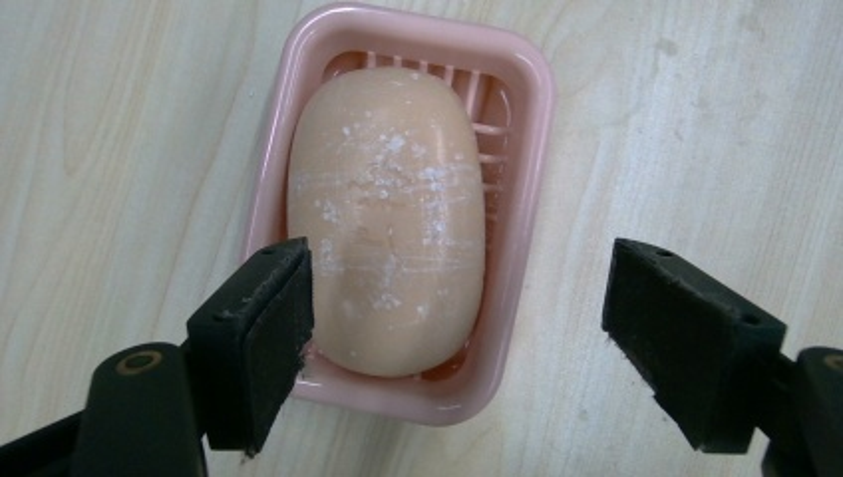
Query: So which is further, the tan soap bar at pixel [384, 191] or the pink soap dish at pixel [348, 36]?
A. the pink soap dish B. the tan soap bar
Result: A.
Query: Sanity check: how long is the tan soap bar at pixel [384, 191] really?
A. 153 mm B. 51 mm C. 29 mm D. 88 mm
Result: D.
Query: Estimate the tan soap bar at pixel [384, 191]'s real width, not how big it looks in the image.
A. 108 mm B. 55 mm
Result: B.
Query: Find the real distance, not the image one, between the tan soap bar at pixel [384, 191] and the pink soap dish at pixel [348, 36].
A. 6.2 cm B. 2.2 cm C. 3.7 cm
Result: A.
